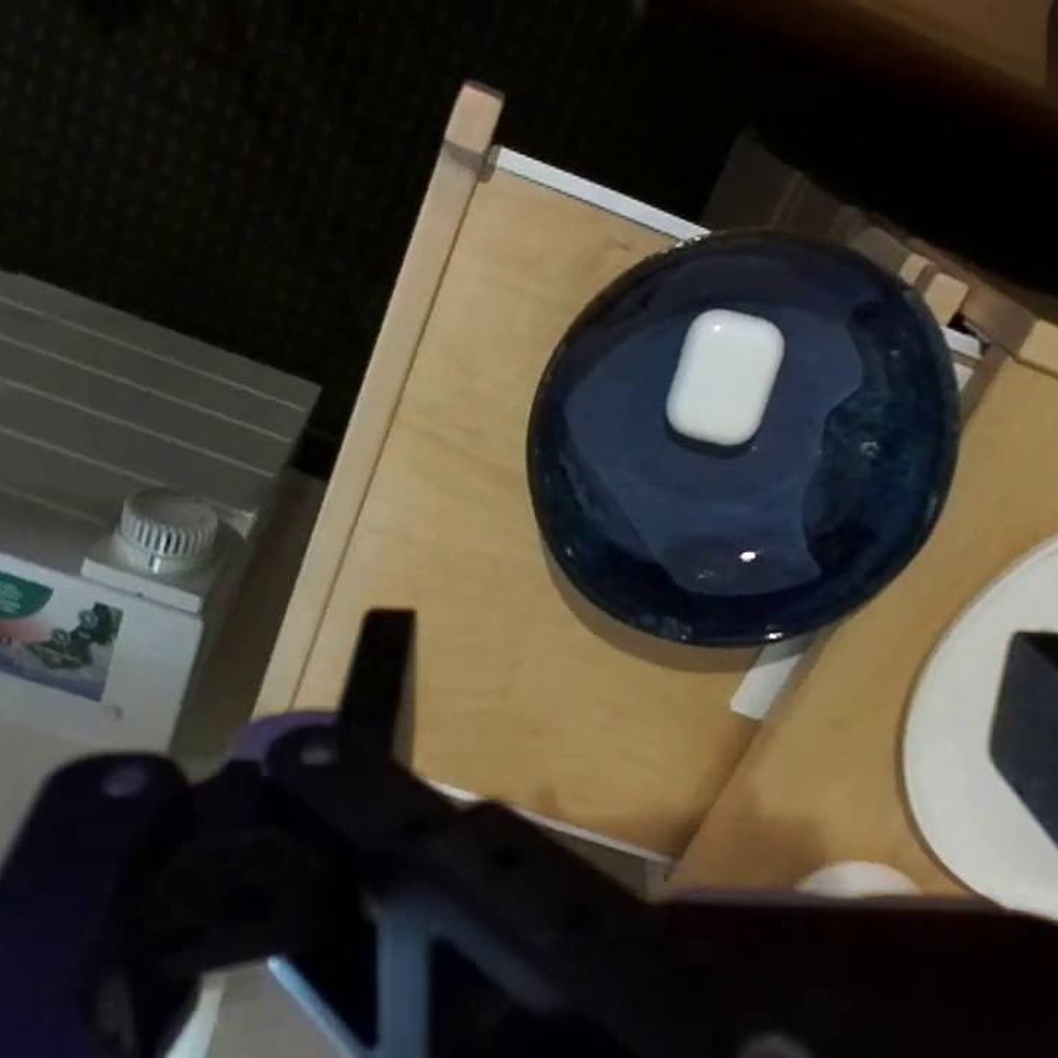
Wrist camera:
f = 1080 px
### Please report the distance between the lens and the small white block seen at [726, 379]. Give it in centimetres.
49

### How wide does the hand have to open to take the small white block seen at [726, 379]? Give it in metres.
0.05

